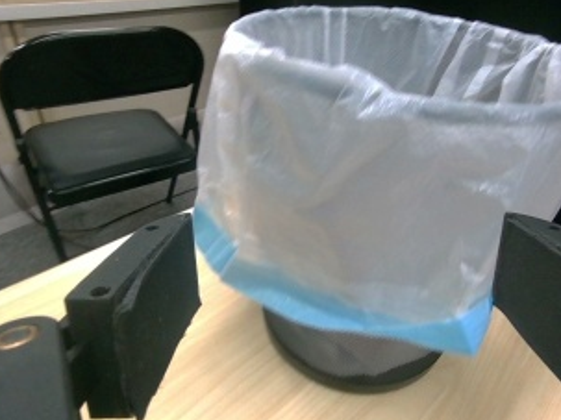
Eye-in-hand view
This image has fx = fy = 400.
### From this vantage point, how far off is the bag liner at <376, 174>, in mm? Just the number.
184

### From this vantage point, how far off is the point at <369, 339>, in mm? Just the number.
314

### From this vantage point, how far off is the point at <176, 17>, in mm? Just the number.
1574

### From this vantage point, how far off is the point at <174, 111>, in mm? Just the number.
1752

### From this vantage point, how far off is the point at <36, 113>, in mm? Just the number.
1369

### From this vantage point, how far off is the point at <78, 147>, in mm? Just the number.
1136

